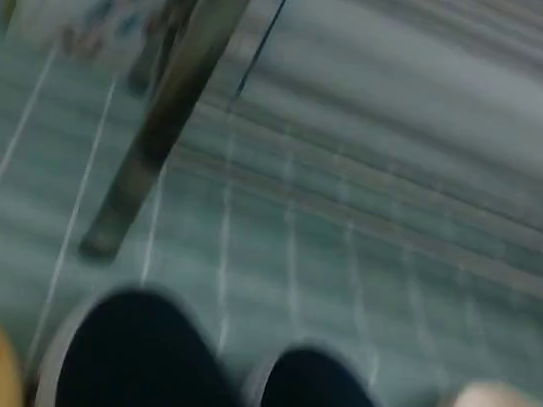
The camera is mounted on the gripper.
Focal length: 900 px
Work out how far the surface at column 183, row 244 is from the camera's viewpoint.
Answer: 55.9 cm
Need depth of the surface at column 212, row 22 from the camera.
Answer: 42.6 cm
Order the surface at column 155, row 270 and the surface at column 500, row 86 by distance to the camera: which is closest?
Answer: the surface at column 155, row 270
